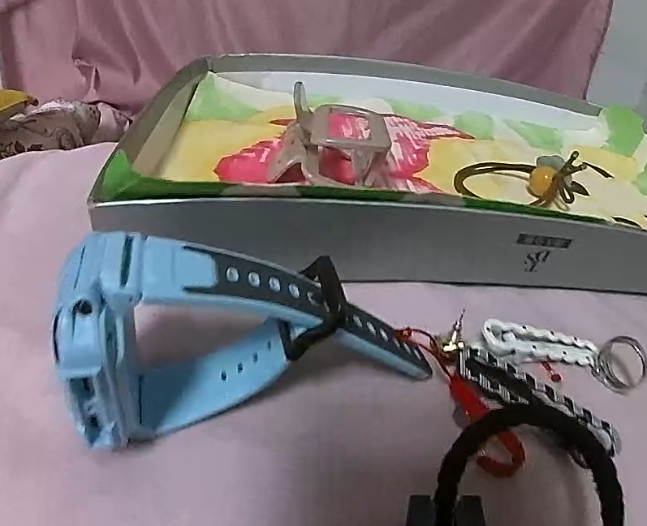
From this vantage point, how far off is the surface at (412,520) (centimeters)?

About 9 centimeters.

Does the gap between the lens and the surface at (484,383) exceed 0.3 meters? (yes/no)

no

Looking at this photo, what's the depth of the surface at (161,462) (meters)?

0.12 meters, roughly.

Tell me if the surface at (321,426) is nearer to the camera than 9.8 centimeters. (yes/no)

no

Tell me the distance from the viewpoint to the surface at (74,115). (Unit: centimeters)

It's roughly 85 centimeters from the lens.

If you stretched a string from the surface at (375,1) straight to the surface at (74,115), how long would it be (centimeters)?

Estimated: 70 centimeters.

